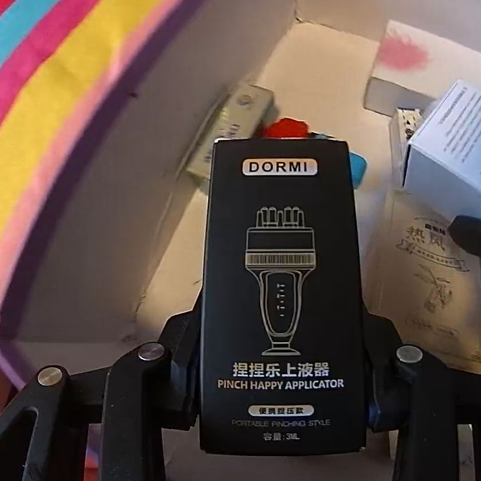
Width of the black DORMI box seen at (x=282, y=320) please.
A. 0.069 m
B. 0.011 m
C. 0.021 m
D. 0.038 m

D

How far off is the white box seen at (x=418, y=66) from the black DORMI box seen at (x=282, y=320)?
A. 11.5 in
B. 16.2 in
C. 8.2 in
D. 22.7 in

C

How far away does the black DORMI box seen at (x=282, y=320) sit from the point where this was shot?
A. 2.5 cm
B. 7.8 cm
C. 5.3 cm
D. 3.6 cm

B

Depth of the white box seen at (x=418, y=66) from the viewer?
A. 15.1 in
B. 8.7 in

B

